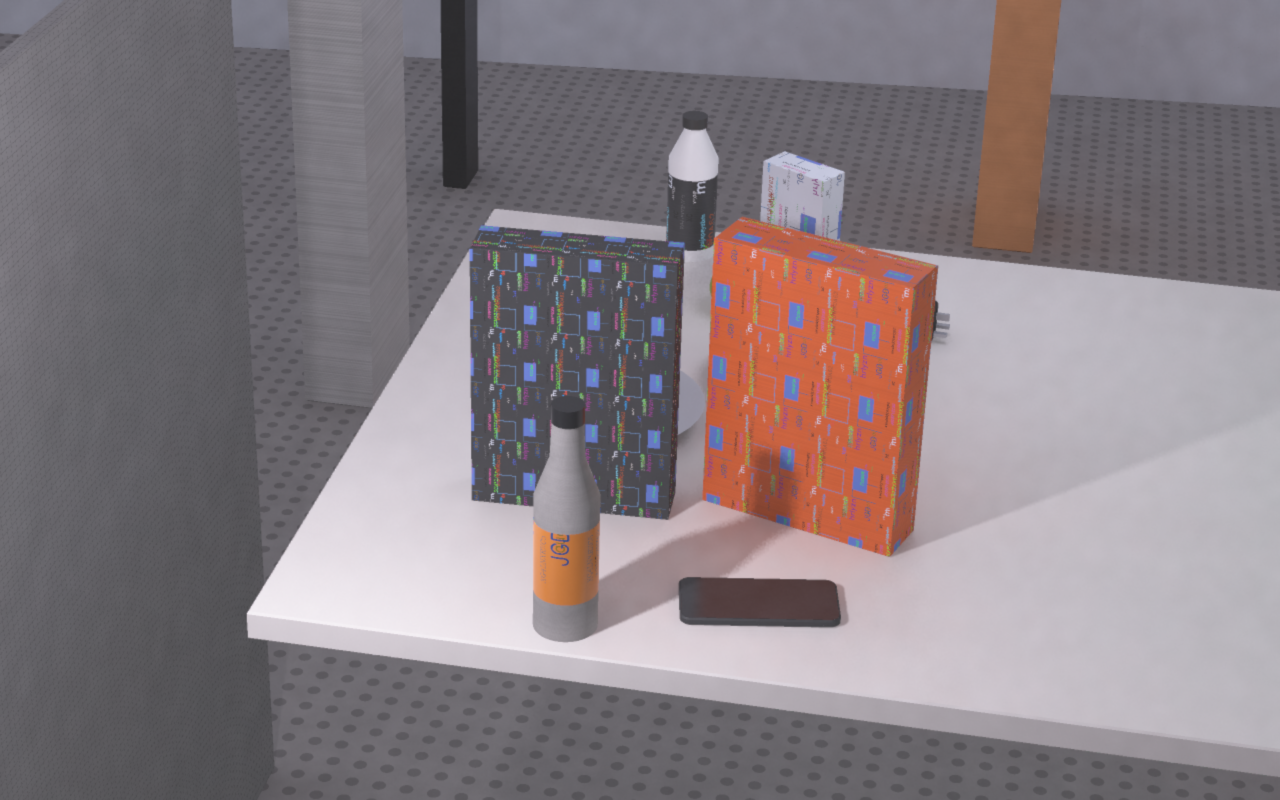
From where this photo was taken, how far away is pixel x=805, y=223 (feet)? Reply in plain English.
The depth of pixel x=805, y=223 is 9.1 ft.
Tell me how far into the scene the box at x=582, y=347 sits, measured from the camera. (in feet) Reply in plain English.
From where the picture was taken, the box at x=582, y=347 is about 7.7 ft away.
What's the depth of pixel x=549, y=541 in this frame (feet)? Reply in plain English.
The camera's distance to pixel x=549, y=541 comes out to 7.2 ft.
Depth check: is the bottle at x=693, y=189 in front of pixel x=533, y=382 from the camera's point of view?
no
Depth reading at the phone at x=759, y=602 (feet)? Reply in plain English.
Measured from the camera, the phone at x=759, y=602 is 7.5 ft away.
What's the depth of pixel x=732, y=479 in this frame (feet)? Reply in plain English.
In camera coordinates, pixel x=732, y=479 has a depth of 8.0 ft.
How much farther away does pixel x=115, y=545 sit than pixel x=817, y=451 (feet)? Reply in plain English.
In this image, pixel x=115, y=545 is behind pixel x=817, y=451 by roughly 1.6 ft.
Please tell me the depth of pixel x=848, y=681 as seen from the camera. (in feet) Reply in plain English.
From the lens, pixel x=848, y=681 is about 7.2 ft away.
